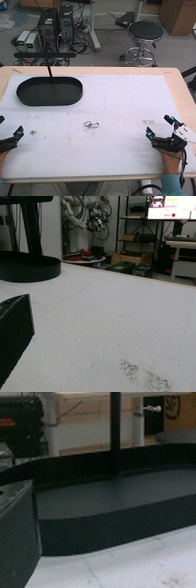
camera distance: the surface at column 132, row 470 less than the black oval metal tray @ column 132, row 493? No
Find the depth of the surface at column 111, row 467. The surface at column 111, row 467 lies at roughly 39.4cm from the camera.
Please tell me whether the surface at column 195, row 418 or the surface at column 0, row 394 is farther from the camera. Given the surface at column 195, row 418 and the surface at column 0, row 394, the farther one from the lens is the surface at column 0, row 394.
